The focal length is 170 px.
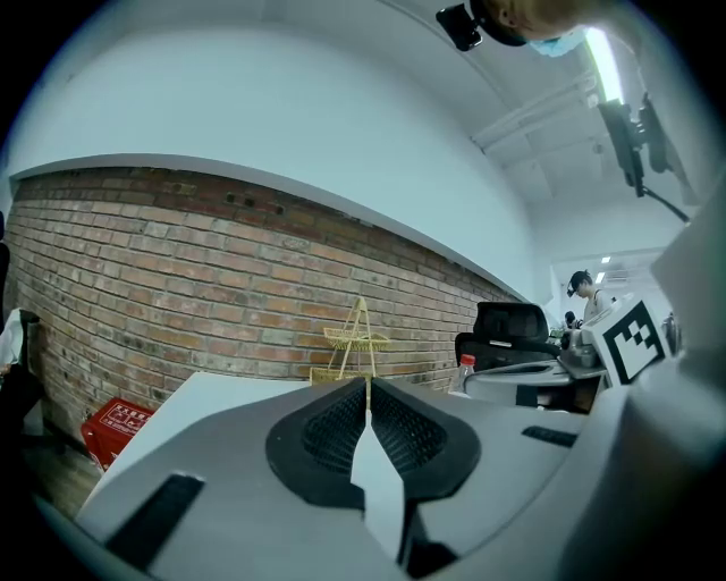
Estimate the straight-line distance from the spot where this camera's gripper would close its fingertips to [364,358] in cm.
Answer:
64.6

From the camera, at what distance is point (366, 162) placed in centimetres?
60.0

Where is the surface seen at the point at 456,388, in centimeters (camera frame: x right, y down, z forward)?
(20.6, 21.7, 33.5)

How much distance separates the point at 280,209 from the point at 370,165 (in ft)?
1.310

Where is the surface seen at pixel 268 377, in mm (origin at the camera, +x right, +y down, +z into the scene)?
(-347, 300, 532)

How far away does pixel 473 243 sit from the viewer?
945 mm

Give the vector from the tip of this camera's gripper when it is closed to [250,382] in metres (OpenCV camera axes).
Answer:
(-0.389, 0.243, 0.359)

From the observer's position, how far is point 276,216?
22.41 inches

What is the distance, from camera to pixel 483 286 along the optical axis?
1231 mm

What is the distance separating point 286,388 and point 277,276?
1.271ft

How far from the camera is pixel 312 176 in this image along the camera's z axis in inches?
19.71

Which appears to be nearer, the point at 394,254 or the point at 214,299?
the point at 214,299

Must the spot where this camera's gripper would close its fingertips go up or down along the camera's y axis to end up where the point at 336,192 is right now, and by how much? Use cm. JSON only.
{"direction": "up", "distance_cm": 40.4}

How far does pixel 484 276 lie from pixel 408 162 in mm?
937

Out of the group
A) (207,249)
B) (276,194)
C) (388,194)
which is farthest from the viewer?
(388,194)

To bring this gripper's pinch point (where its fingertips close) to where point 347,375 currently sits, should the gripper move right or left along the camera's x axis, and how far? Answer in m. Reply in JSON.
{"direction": "left", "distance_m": 0.074}

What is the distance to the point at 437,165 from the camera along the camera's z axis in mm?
821

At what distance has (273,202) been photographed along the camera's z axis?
56.4cm

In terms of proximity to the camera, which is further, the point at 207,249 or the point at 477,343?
the point at 477,343

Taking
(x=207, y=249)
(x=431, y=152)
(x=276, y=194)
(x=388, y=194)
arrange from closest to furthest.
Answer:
(x=207, y=249), (x=276, y=194), (x=388, y=194), (x=431, y=152)

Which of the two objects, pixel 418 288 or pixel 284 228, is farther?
pixel 418 288

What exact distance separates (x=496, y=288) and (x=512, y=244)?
49.1 cm

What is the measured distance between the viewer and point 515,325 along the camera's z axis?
0.545m

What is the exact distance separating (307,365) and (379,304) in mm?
391

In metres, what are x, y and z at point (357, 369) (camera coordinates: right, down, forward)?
(-0.033, 0.325, 0.699)

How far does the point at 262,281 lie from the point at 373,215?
48.2 cm

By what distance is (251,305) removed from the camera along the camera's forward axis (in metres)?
0.524
